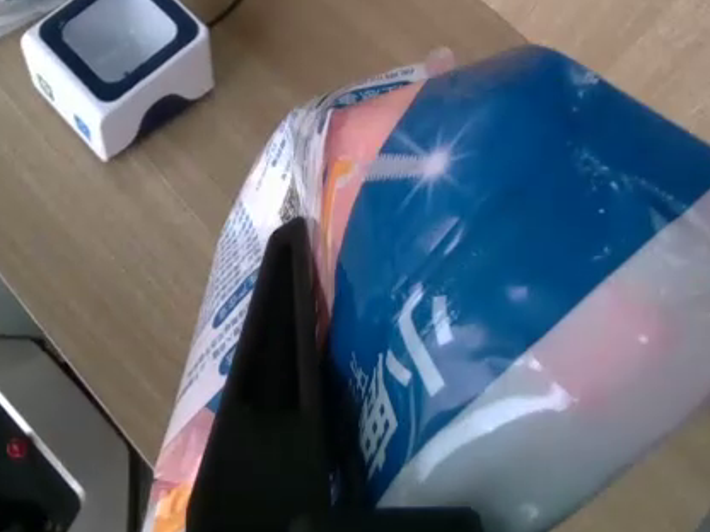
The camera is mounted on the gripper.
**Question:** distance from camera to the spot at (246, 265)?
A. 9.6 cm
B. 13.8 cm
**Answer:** B. 13.8 cm

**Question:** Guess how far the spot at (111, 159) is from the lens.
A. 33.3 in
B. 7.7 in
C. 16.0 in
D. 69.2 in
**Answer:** C. 16.0 in

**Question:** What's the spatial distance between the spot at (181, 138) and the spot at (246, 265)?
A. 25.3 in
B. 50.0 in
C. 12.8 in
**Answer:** C. 12.8 in

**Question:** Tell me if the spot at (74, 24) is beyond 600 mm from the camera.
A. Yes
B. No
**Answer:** B. No

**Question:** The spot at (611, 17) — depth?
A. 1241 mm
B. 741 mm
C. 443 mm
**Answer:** C. 443 mm

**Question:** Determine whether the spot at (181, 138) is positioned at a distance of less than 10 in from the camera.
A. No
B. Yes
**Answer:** A. No

